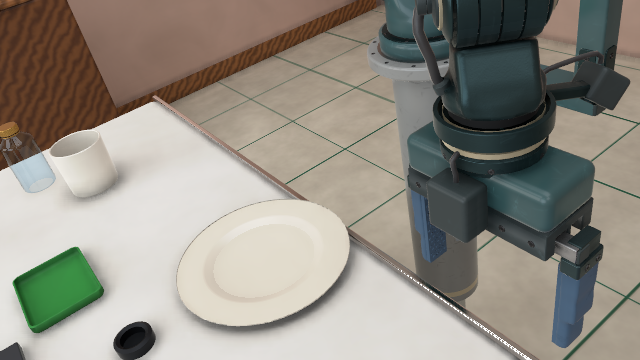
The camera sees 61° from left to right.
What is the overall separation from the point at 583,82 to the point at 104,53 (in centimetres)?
276.1

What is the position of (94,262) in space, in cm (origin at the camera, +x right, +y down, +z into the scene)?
(-33.8, 12.4, 81.6)

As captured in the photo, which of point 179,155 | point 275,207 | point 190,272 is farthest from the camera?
point 179,155

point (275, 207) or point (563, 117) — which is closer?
point (275, 207)

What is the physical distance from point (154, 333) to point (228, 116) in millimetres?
2173

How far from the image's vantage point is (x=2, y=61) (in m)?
1.873

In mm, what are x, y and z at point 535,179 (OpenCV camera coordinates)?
(121, 0, 306)

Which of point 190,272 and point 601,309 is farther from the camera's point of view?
point 601,309

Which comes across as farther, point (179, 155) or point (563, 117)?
point (563, 117)

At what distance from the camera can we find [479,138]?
0.983 ft

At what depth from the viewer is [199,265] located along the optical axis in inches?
29.42

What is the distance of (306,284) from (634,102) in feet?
6.620

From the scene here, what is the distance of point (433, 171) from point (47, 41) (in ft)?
6.389

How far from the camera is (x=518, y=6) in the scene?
0.261 m

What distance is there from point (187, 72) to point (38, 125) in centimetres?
113.9

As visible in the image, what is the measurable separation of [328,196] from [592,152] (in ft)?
3.192

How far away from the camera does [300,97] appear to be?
278.6 centimetres

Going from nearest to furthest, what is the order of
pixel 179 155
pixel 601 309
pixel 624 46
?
pixel 179 155
pixel 601 309
pixel 624 46

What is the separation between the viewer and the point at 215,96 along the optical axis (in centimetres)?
299.6

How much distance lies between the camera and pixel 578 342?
53.94 inches

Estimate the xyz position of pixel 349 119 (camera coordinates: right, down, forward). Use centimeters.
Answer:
(13.6, -27.8, 250.6)

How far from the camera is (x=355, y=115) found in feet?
8.288

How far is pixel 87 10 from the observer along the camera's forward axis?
261.9 cm
